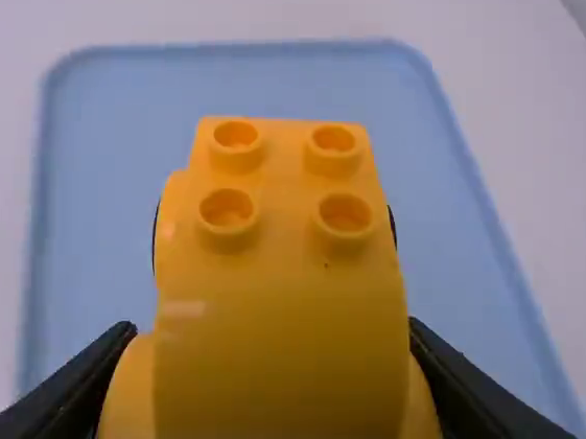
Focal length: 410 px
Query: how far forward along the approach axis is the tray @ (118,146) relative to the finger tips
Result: ~7.0 in
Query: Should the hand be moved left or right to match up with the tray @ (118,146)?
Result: left
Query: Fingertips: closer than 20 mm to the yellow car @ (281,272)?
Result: no
